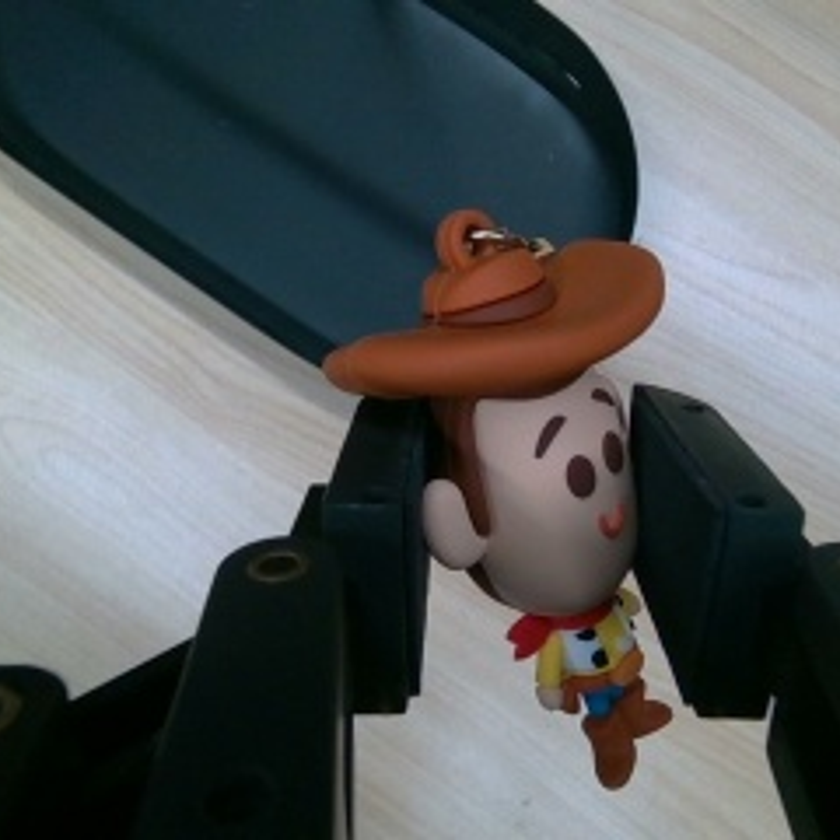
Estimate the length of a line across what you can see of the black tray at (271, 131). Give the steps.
Physical size ~ 23.2 cm
Edge pixels: (47, 180), (635, 180)
Size in the image = 635 - 47 = 588 px
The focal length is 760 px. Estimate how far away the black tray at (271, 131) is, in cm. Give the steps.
Depth = focal length * physical size / size in the image = 760 * 23.2 / 588 = 30.0 cm
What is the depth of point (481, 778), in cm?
30.1
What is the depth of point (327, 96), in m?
0.301
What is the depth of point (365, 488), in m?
0.078
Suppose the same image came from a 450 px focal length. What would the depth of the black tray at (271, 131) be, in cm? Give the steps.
Depth = focal length * physical size / size in the image = 450 * 23.2 / 588 = 17.8 cm
